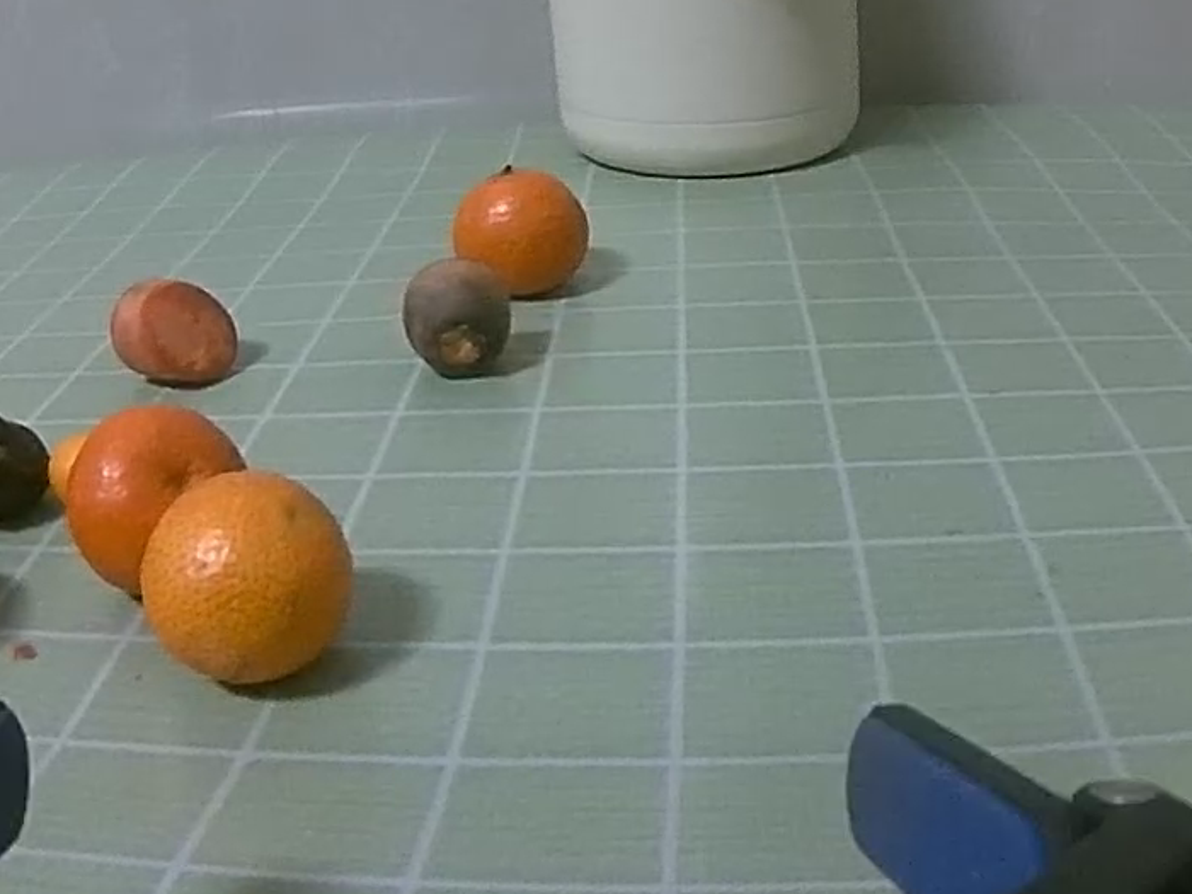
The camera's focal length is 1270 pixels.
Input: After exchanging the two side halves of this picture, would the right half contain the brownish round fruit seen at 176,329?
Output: yes
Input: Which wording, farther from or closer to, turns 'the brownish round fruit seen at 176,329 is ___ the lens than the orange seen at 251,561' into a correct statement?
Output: farther from
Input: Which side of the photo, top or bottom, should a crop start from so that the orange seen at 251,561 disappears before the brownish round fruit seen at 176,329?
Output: bottom
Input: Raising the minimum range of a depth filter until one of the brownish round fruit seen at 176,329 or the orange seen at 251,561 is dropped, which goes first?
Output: the orange
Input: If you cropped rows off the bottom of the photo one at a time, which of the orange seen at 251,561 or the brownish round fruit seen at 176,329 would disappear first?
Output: the orange
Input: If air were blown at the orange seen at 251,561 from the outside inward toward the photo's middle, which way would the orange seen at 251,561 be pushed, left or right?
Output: right
